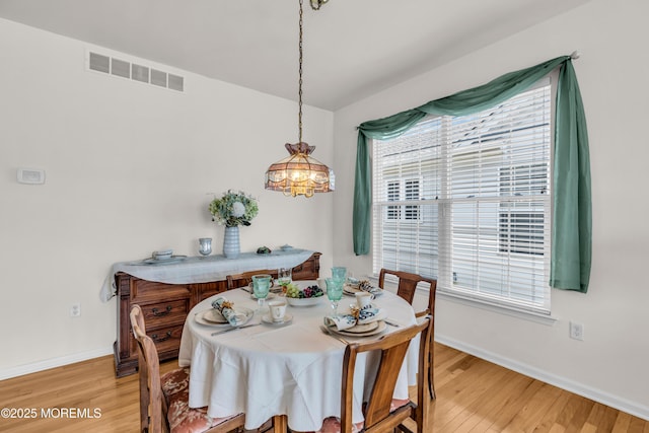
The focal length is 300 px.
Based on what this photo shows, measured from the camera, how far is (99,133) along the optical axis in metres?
2.86

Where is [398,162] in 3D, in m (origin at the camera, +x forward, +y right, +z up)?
(3.72, 0.90, 0.66)

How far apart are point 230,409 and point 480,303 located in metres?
2.42

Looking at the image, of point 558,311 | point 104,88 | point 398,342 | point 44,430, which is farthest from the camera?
point 104,88

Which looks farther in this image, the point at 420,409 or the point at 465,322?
the point at 465,322

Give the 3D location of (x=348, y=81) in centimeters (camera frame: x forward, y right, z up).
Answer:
(353, 28, 156)

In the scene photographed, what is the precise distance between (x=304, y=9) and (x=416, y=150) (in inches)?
74.3

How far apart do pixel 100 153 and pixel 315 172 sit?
2260 millimetres

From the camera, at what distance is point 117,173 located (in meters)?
2.94

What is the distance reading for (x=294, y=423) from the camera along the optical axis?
4.01 ft

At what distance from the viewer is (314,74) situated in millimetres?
3344

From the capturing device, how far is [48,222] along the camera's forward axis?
2.63 metres

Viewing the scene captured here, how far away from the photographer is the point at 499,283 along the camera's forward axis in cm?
276

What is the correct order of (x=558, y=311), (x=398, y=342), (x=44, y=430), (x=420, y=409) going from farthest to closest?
(x=558, y=311) → (x=44, y=430) → (x=420, y=409) → (x=398, y=342)

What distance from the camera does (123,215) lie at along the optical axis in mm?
2965

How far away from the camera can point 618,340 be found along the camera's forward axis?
6.95ft

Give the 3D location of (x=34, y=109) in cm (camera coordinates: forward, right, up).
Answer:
(259, -246, 91)

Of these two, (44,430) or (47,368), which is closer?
(44,430)

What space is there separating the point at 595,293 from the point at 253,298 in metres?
2.45

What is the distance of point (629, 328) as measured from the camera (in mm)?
2076

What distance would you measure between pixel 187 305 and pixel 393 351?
2.27 m

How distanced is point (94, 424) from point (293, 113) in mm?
3656

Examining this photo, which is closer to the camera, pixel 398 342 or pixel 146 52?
pixel 398 342
